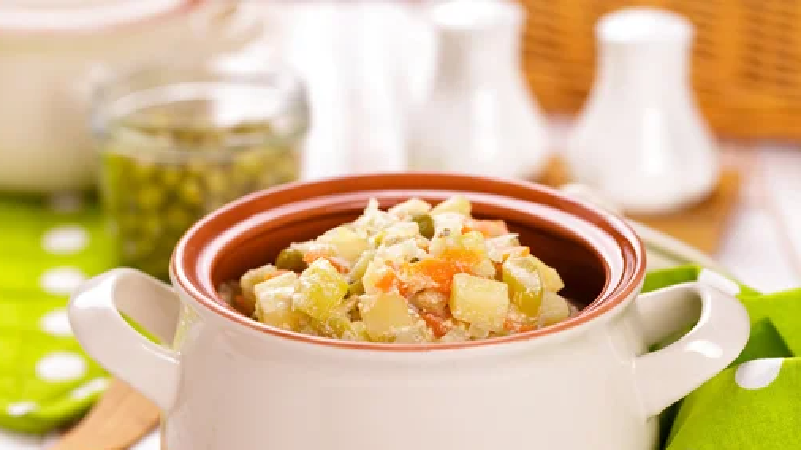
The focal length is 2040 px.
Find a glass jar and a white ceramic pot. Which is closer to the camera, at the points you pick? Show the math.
Glass jar: pixel (190, 149), depth ≈ 80.1 cm
White ceramic pot: pixel (407, 411), depth ≈ 55.5 cm
Depths: 55.5 < 80.1
Answer: white ceramic pot
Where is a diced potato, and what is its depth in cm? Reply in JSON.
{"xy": [318, 290], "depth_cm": 58.1}
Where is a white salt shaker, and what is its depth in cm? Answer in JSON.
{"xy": [643, 118], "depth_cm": 84.9}
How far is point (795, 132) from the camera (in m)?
0.937
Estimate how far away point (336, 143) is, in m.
0.964
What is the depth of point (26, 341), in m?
0.769
